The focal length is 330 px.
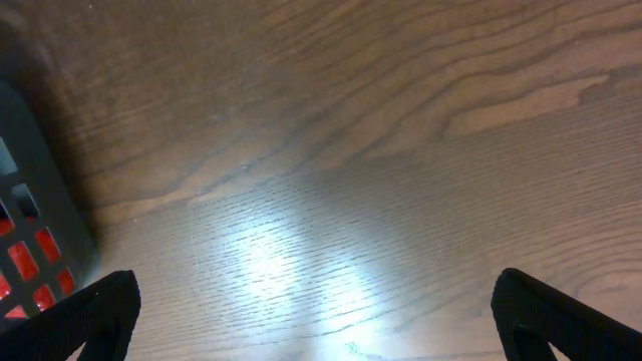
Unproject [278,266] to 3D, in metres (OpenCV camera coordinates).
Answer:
(-0.037, 0.081, 0.301)

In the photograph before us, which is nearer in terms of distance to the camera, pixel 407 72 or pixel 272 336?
pixel 407 72

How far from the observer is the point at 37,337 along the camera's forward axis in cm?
6.1

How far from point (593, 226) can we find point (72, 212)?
0.447 meters

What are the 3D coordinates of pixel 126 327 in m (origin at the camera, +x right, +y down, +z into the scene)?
(-0.053, 0.041, 0.090)

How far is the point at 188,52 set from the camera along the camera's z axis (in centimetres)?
24.8

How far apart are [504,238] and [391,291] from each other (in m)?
0.110

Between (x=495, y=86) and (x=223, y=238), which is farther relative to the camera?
(x=223, y=238)

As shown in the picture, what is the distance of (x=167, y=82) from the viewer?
0.255 meters

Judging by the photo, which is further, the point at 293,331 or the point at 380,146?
the point at 293,331

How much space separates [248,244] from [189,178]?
0.078m

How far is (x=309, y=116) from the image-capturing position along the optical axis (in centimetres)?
25.8

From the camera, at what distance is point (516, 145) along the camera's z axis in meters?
0.257

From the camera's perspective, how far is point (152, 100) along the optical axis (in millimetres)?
260

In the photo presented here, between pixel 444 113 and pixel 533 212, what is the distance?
117mm

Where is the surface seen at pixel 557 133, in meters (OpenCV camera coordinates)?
(0.187, -0.035, 0.252)

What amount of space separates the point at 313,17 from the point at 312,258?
19.9 centimetres

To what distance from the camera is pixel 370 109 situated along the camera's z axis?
254 mm

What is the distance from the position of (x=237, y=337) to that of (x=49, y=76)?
0.940 feet

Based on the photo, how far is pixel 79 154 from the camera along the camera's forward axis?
0.909 ft

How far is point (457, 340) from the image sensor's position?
1.040ft

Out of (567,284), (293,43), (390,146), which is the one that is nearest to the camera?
(293,43)

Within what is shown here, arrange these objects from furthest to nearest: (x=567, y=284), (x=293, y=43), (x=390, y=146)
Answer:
(x=567, y=284), (x=390, y=146), (x=293, y=43)
